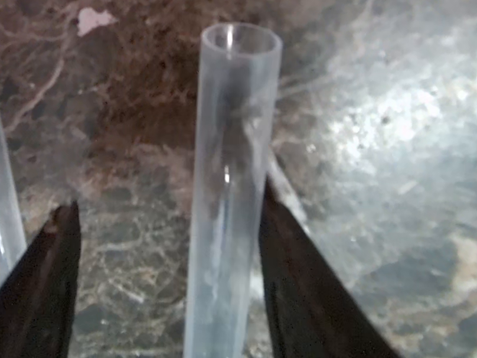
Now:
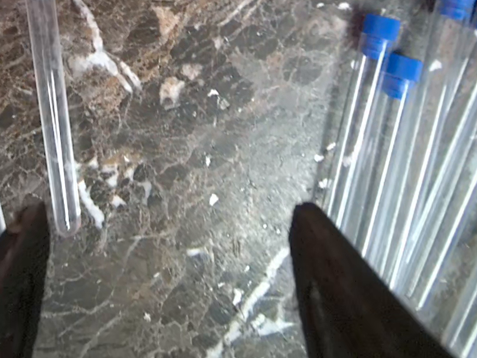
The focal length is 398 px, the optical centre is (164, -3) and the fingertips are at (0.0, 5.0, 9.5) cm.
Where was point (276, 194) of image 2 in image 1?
out of view
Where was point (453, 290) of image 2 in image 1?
out of view
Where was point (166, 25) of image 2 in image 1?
[474, 276]
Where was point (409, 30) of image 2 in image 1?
out of view
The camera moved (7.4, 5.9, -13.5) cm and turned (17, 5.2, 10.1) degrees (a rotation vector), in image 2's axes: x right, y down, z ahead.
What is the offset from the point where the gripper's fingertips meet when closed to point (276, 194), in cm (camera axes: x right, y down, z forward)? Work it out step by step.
Same point in image 1: out of view, so can't triangulate
Depth ≈ 21.2 cm
Right of the camera ≈ 6.0 cm
Down from the camera ≈ 9.9 cm
Offset = (right, down, depth) − fingertips = (6.0, 9.9, 21.2) − (0.0, 5.0, 9.5) = (6.0, 4.9, 11.7) cm
Between the fingers? no
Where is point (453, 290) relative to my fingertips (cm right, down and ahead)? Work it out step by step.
Same point in image 1: out of view, so can't triangulate
Depth ≈ 20.9 cm
Right of the camera ≈ 15.2 cm
Down from the camera ≈ 14.5 cm
Offset = (right, down, depth) − fingertips = (15.2, 14.5, 20.9) − (0.0, 5.0, 9.5) = (15.2, 9.5, 11.4) cm
Between the fingers? no
